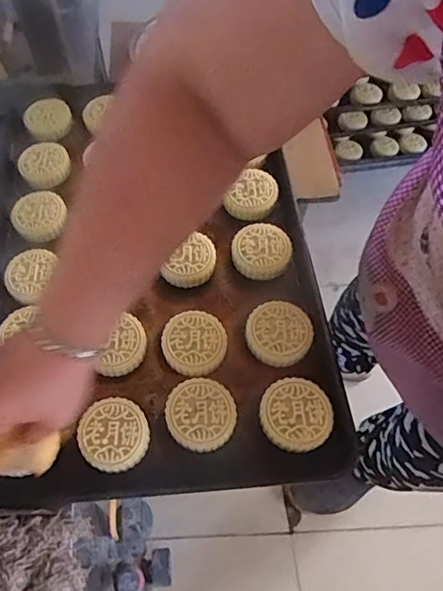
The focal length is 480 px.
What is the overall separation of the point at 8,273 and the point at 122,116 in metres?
0.344

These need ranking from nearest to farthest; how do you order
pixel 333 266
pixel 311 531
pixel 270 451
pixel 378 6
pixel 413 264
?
1. pixel 378 6
2. pixel 270 451
3. pixel 413 264
4. pixel 311 531
5. pixel 333 266

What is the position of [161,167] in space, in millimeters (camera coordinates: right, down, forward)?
(-43, -88, 321)

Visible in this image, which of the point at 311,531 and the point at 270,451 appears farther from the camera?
the point at 311,531

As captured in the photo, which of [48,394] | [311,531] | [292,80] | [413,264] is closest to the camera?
[292,80]

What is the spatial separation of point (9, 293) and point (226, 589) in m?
0.837

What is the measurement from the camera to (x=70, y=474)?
1.553ft

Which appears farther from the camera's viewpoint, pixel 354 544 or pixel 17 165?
pixel 354 544

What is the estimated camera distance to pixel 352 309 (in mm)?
876

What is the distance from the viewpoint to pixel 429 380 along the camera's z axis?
65.8cm

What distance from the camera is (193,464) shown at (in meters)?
0.491

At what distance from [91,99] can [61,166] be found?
5.94 inches

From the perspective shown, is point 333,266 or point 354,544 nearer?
point 354,544

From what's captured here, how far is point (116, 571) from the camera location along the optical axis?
0.755m

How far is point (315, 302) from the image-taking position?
589 millimetres

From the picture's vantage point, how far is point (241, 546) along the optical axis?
109.5 cm

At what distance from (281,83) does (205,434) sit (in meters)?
0.341

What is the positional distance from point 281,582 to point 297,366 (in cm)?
75.1

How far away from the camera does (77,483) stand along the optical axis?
0.470m

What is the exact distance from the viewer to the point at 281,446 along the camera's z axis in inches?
19.74

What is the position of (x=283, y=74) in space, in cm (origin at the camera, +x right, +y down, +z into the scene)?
(3.5, -13.3, 28.4)

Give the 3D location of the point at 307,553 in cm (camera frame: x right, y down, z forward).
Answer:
(17.5, 54.9, 109.9)

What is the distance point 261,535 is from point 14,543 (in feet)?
2.490
